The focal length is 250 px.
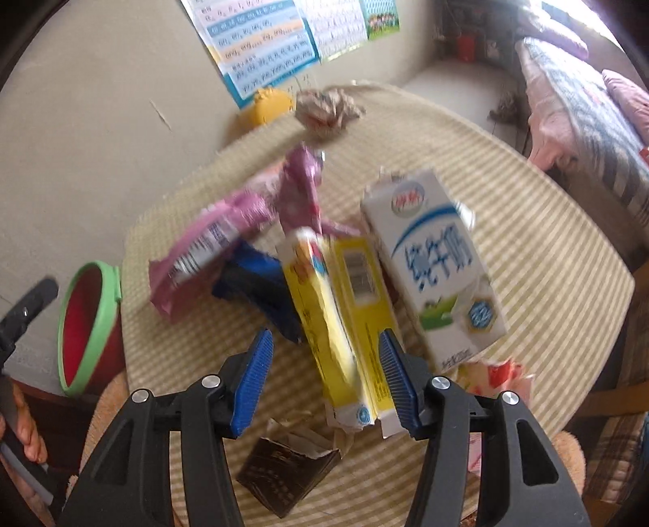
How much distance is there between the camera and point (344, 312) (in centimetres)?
13.2

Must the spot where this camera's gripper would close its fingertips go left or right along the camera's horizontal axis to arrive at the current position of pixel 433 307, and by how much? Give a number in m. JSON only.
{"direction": "right", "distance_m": 0.057}

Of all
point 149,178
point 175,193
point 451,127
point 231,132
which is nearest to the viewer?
point 451,127

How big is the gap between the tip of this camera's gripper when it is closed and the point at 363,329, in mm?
21

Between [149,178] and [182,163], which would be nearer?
[149,178]

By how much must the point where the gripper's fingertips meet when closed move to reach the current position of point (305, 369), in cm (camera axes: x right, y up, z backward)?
(-1.6, -3.4, -4.6)

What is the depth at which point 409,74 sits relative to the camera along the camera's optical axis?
45.27 inches

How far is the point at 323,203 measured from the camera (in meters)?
0.242

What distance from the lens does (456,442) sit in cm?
4.7

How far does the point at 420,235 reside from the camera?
0.126 meters

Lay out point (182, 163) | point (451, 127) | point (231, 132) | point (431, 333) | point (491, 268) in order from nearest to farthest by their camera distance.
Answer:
point (431, 333)
point (491, 268)
point (451, 127)
point (182, 163)
point (231, 132)

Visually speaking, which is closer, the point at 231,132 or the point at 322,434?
the point at 322,434

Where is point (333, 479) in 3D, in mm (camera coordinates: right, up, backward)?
(6, -145, -132)

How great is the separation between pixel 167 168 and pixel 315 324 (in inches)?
23.88

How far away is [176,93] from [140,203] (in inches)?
11.26

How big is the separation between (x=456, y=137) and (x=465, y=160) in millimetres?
47

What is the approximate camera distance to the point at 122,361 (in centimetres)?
24.8

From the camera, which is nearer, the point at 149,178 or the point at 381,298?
the point at 381,298

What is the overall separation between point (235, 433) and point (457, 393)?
0.071m

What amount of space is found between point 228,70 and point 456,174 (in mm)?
636

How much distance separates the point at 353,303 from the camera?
136mm

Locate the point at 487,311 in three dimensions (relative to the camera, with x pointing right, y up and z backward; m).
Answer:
(0.092, -0.022, -0.119)

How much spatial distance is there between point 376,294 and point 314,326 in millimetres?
41

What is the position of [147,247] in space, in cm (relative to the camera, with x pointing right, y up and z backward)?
(-26.1, 3.9, -29.7)

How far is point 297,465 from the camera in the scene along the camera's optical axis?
125mm

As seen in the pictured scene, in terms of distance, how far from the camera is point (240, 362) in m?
0.088

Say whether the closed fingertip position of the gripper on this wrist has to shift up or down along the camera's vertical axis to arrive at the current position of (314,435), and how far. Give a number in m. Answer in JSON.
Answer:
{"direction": "down", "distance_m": 0.067}
